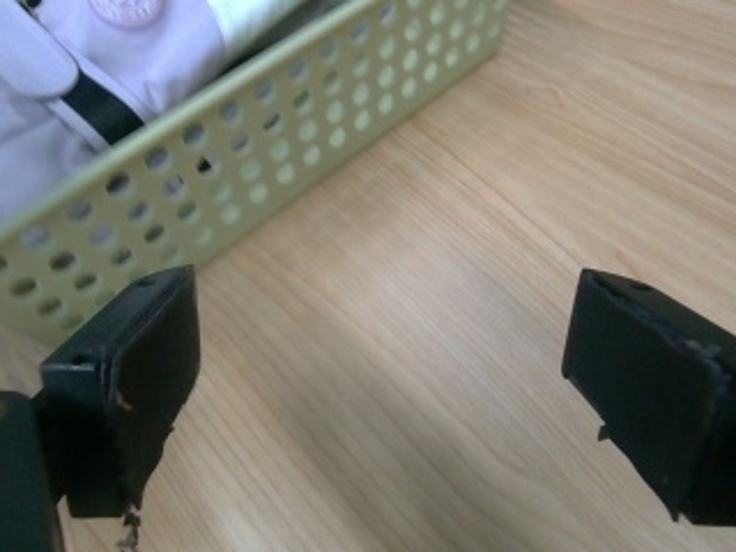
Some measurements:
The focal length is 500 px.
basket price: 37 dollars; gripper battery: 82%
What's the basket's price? The basket's price is 37 dollars.
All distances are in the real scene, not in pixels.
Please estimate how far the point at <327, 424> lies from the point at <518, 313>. Looks like 0.087 m.
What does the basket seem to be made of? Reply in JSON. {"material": "plastic"}
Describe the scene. A pale green basket with rows of round holes sits on a light wood-grain surface at the upper left. Inside it is something pale lavender and white with a dark strap-like band. Two black gripper fingers with worn edges reach in from the left and right, with nothing between them.
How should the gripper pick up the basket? Pinch the rim of one side wall firmly and lift slowly, keeping it level so the contents don't spill.
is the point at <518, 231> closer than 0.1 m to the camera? nope
